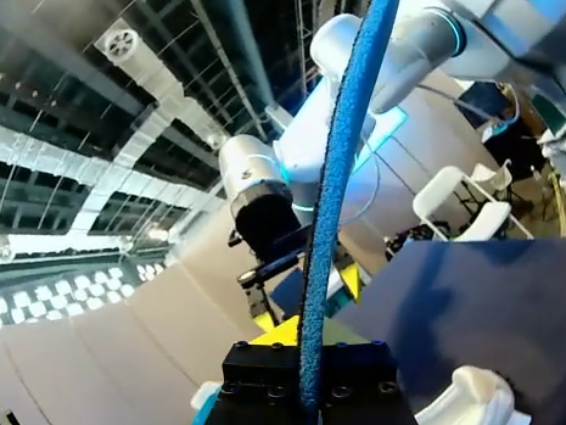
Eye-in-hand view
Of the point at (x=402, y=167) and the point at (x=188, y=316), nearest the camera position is the point at (x=402, y=167).
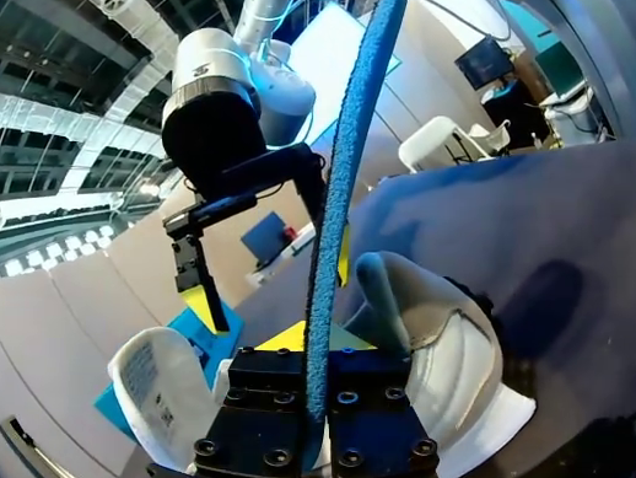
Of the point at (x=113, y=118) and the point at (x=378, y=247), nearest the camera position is the point at (x=378, y=247).
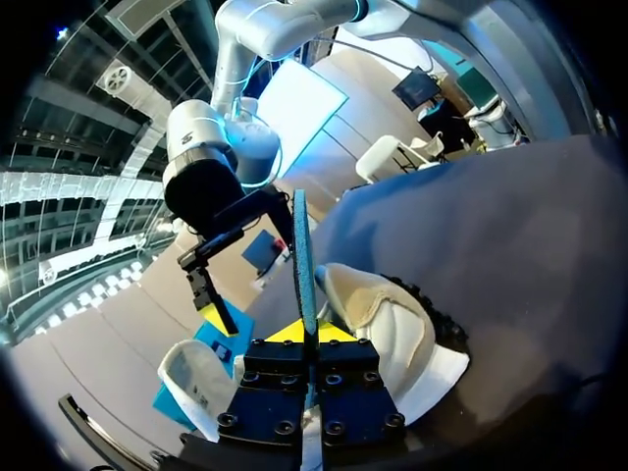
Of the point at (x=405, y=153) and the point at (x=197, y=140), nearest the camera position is the point at (x=197, y=140).
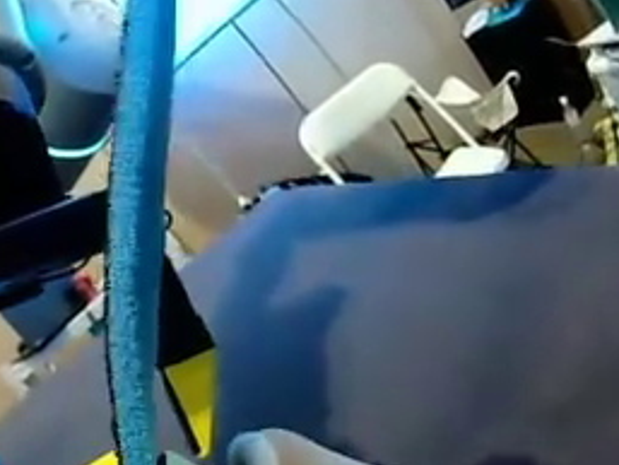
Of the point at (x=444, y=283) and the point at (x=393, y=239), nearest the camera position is the point at (x=444, y=283).
